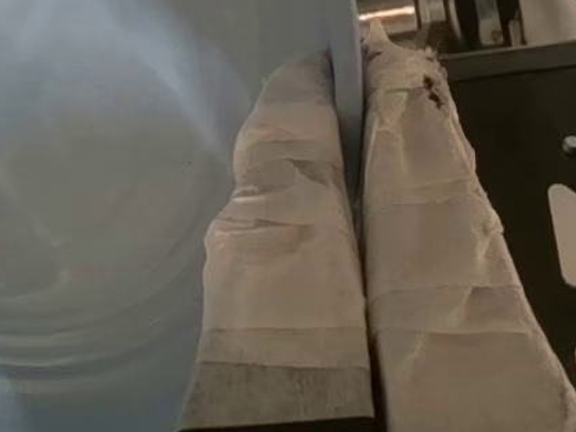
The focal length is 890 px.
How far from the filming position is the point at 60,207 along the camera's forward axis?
196 millimetres

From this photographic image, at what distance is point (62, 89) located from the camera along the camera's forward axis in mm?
184

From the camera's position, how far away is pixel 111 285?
0.644 feet

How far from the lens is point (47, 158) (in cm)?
19.2

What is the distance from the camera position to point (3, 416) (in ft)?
0.66

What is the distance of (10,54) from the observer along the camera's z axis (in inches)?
7.29

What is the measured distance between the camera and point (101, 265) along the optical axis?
196 mm

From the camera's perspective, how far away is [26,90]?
0.616 feet
